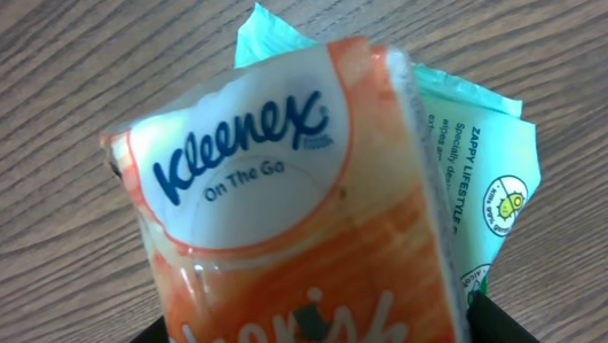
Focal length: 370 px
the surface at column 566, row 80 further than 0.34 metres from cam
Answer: No.
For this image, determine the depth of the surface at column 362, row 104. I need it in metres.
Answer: 0.061 metres.
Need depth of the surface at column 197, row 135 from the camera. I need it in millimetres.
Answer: 65 millimetres.
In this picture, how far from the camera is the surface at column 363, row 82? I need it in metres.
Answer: 0.062 metres.
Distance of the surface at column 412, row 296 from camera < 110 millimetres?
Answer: Yes.
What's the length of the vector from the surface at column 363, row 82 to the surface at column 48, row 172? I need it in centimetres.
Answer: 20.0 centimetres.
